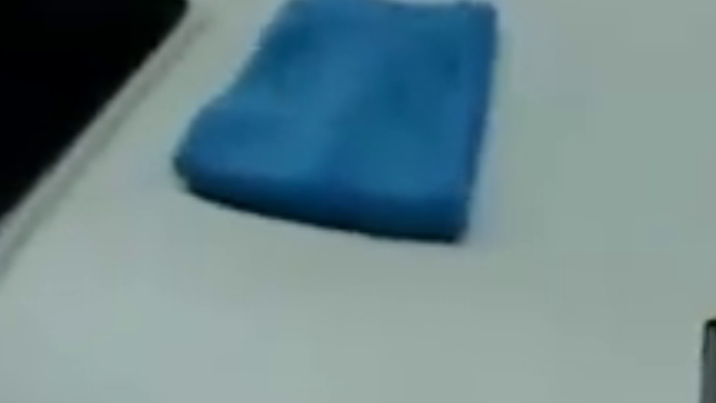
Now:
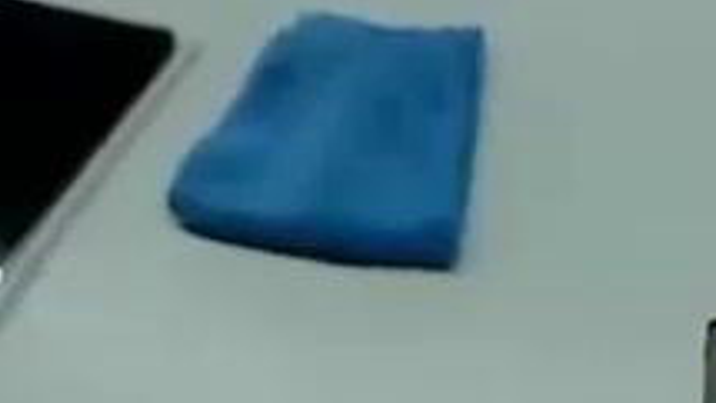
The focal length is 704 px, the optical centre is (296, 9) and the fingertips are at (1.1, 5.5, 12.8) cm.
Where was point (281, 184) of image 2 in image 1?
[290, 151]
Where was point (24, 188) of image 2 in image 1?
[23, 150]
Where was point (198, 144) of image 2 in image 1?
[207, 108]
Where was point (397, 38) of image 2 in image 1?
[410, 15]
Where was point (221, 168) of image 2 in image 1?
[230, 132]
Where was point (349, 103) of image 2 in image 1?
[361, 74]
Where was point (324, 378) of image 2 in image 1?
[327, 347]
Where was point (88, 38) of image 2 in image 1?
out of view
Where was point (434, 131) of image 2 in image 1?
[446, 104]
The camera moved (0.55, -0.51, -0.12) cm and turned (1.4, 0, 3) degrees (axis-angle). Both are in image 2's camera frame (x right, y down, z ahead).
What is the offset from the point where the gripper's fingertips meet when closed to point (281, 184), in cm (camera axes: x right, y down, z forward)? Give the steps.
Same point in image 1: (290, 151)
Lens distortion: small
Corrected for the turn = (290, 151) rotated by (-1.4, 0, -3) degrees = (298, 169)
Disparity in x = 298 - 281 = 17 px
Pixels from centre = 298 - 296 = 2 px
Depth = (focal length * move right - pixels from centre * move ahead) / disparity = (704 * 0.55 - 2 * (-0.12)) / 17 = (387.2 - (-0.24)) / 17 = 387.44 / 17 = 22.8 cm
Right of the camera = (x - centre x) * depth / focal length = (281 - 296) * 22.8 / 704 = -0.5 cm
Down from the camera = (y - centre y) * depth / focal length = (184 - 9) * 22.8 / 704 = 5.7 cm
From the fingertips = (right, down, depth) - fingertips = (-0.5, 5.7, 22.8) - (1.1, 5.5, 12.8) = (-1.6, 0.2, 10.0) cm
If I closed now, would that point be between the fingertips? no
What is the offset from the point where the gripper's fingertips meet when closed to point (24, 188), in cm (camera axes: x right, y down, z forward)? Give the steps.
Same point in image 1: (23, 150)
Lens distortion: too large to triangulate
Estimated depth: about 25.4 cm
Right of the camera: about -10.6 cm
Down from the camera: about 7.0 cm
From the fingertips = (right, down, depth) - fingertips = (-10.6, 7.0, 25.4) - (1.1, 5.5, 12.8) = (-11.7, 1.5, 12.6) cm
If I closed now, would that point be between the fingertips? no
